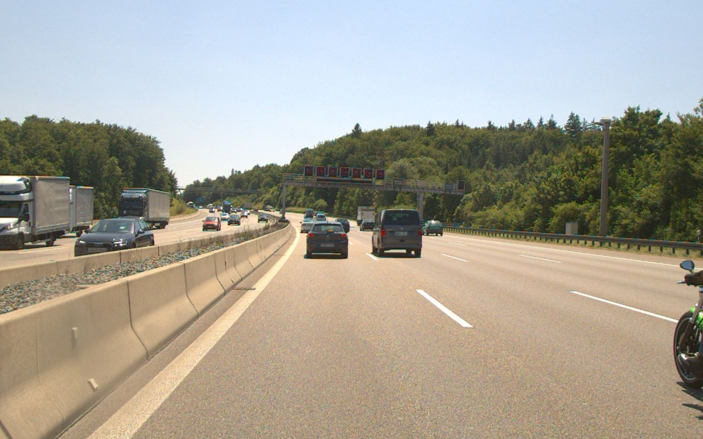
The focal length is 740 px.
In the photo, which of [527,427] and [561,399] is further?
[561,399]

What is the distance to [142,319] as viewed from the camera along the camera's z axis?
27.4ft

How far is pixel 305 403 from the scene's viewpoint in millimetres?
6187

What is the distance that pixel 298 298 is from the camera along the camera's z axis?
562 inches

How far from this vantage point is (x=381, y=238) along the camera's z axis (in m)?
31.5

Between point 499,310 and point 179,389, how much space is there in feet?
24.1

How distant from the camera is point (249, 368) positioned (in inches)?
300

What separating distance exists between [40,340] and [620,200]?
5723 cm

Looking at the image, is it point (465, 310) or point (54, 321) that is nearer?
point (54, 321)

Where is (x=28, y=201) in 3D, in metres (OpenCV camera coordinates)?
(-15.10, -0.79, 34.71)

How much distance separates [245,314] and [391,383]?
5309 mm

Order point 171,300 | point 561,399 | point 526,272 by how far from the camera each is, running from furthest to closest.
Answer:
point 526,272 → point 171,300 → point 561,399

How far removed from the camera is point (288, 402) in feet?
20.6

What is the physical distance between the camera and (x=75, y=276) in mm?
11040

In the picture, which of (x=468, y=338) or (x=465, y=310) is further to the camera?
(x=465, y=310)

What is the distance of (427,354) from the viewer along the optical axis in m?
8.65

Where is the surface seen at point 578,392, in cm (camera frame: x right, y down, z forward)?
(204, 149, 668)

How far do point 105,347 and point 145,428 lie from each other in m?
1.59

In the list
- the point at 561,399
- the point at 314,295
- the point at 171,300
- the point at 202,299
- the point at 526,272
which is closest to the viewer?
the point at 561,399

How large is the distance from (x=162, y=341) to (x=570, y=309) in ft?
24.7

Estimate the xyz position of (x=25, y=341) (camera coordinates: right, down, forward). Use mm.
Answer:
(-2202, 789, 5015)

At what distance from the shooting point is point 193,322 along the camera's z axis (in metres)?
10.8

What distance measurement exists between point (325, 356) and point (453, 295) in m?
7.22
